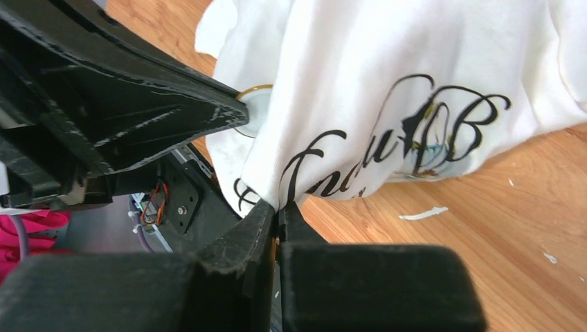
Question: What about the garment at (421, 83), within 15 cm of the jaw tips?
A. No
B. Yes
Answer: B. Yes

